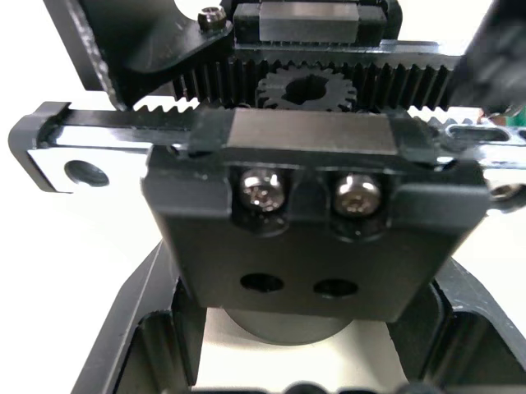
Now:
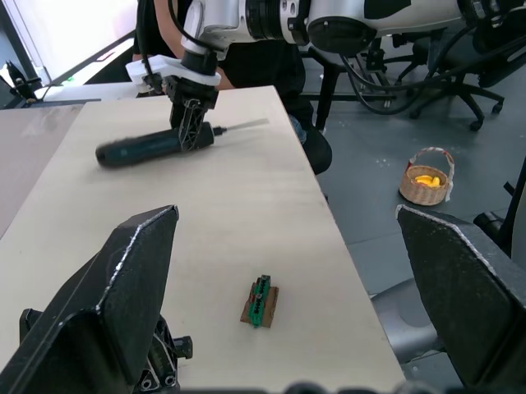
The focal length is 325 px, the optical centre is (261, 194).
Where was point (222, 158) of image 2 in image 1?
out of view
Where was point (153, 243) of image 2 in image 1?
on the gripper
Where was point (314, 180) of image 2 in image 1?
out of view
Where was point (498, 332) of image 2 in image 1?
on the gripper
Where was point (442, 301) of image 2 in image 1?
on the gripper
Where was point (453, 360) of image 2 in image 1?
on the gripper
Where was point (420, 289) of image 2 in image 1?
on the gripper
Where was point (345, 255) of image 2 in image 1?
out of view
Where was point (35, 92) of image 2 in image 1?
out of view
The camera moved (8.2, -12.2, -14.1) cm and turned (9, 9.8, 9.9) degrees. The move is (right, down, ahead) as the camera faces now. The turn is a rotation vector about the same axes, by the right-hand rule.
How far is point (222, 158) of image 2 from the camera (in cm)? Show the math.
In image 1: out of view, so can't triangulate
Estimated depth ≈ 47.9 cm
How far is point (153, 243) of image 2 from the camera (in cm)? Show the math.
In image 1: it moves with the camera, so can't triangulate
Estimated depth ≈ 8.1 cm
